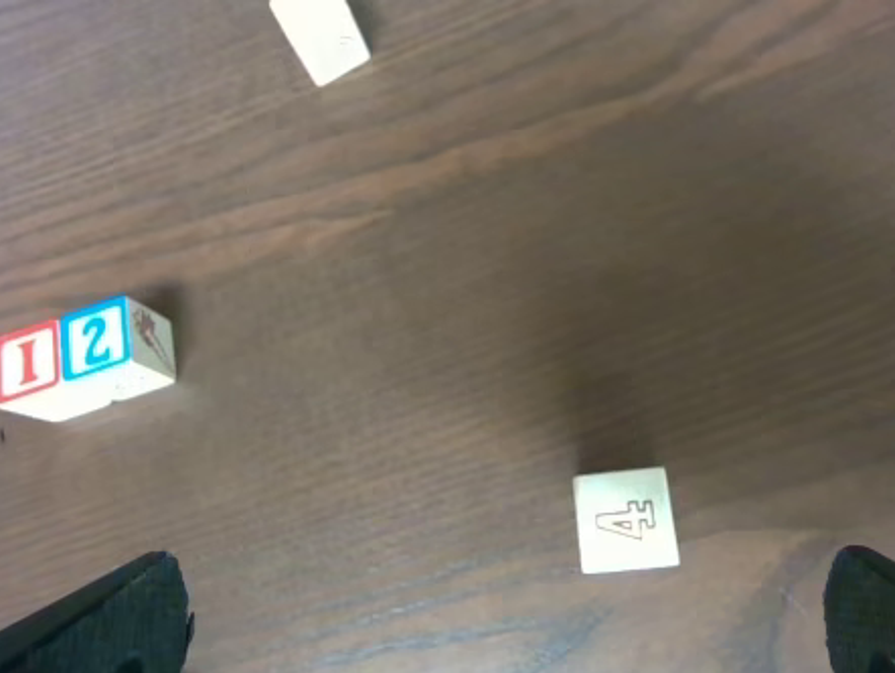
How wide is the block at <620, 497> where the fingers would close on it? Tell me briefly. 1.1 inches or so.
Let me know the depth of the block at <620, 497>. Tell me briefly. Roughly 8.1 inches.
